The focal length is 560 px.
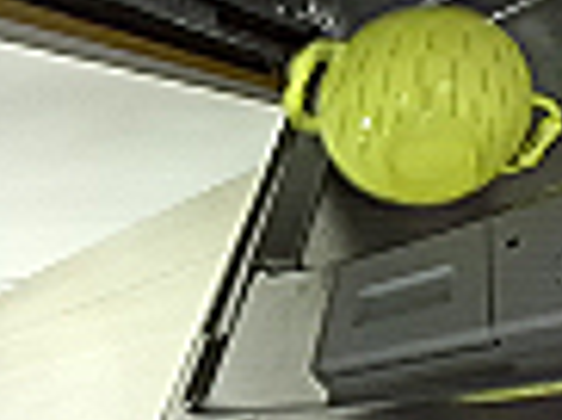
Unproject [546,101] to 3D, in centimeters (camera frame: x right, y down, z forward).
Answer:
(17.5, -7.2, 35.1)

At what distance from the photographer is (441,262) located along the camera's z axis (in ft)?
0.913

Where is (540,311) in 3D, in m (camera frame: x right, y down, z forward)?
(0.106, 0.042, 0.219)

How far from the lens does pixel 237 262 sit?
49.1 centimetres

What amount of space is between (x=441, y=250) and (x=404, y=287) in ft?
0.090

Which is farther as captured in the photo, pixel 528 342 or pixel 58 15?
pixel 58 15

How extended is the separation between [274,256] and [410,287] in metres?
0.203

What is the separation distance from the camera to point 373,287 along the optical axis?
30.3cm

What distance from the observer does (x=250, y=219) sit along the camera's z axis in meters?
0.530

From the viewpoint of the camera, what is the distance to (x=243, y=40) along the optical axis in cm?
64.4

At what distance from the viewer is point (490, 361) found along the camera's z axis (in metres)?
0.235

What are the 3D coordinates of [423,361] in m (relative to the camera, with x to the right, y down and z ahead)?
(0.065, 0.070, 0.252)

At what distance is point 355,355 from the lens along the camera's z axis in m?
0.275

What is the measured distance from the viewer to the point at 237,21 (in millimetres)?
655

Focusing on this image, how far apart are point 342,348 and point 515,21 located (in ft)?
1.173

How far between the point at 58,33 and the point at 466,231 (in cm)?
35.3

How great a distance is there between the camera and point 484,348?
0.766 feet

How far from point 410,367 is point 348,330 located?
0.044 meters

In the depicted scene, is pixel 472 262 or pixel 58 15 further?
pixel 58 15
